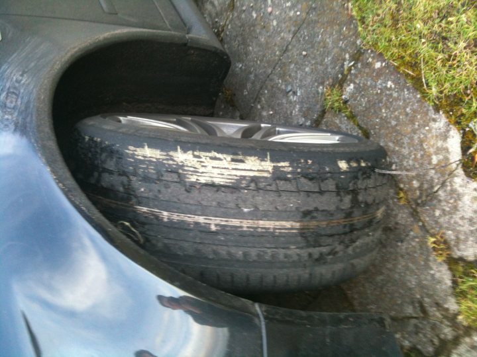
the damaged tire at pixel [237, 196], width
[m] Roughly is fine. 0.26 metres wide.
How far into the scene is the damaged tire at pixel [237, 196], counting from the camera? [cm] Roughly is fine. 100 centimetres, roughly.
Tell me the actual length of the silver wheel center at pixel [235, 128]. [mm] About 489 millimetres, I think.
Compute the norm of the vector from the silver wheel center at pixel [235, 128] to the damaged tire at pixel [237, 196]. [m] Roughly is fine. It comes to 0.34 metres.
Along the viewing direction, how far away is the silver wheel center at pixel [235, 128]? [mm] It's about 1309 millimetres away.
